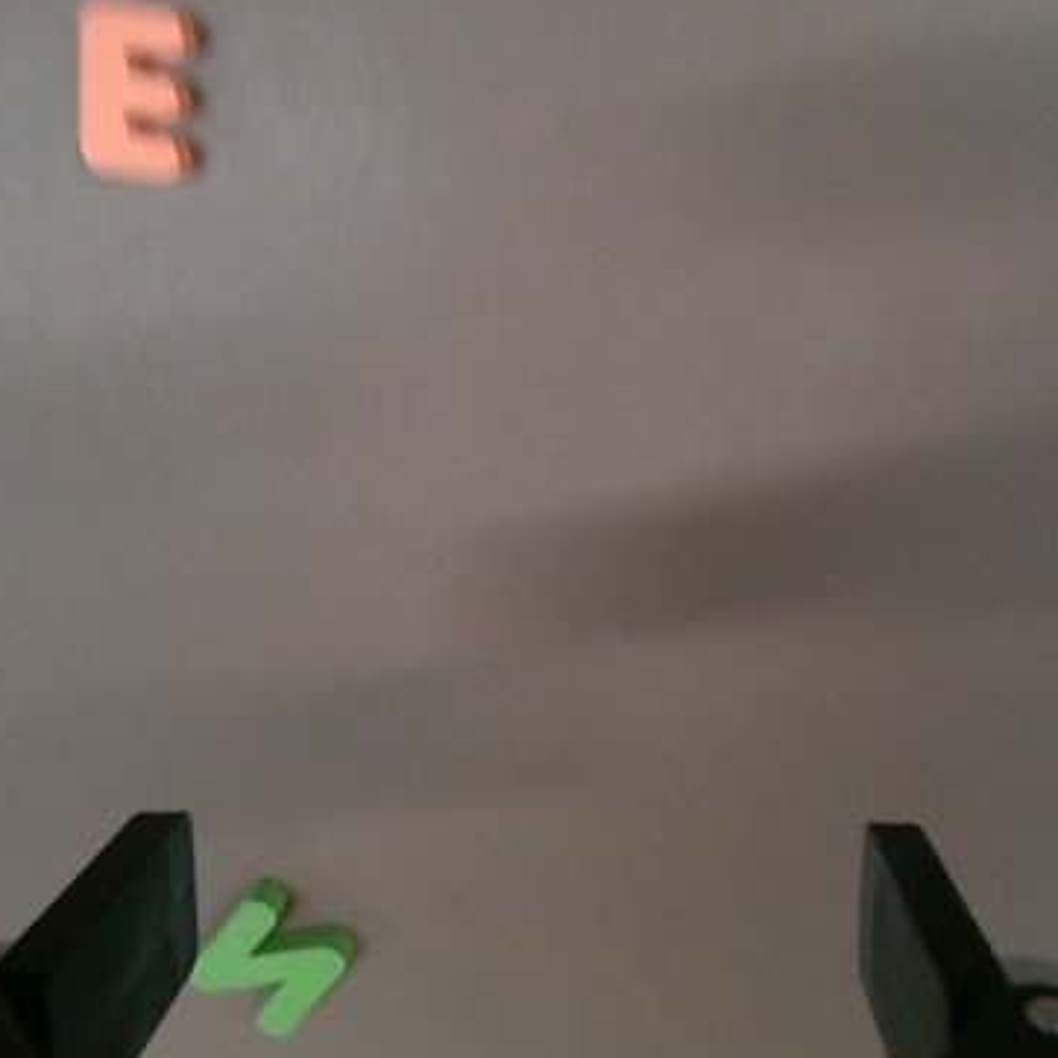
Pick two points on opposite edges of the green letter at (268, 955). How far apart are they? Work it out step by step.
Actual size ~ 3.1 cm
Opposite edges: (222, 923), (325, 995)
Apparent size = sqrt((325 - 222)**2 + (995 - 923)**2) = 126 px
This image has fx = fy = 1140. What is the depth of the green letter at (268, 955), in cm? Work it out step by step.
Depth = focal length * actual size / apparent size = 1140 * 3.1 / 126 = 28.0 cm
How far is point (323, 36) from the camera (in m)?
0.22
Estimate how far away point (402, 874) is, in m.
0.27
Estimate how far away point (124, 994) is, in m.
0.13
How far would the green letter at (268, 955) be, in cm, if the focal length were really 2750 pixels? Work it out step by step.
Depth = focal length * actual size / apparent size = 2750 * 3.1 / 126 = 67.7 cm
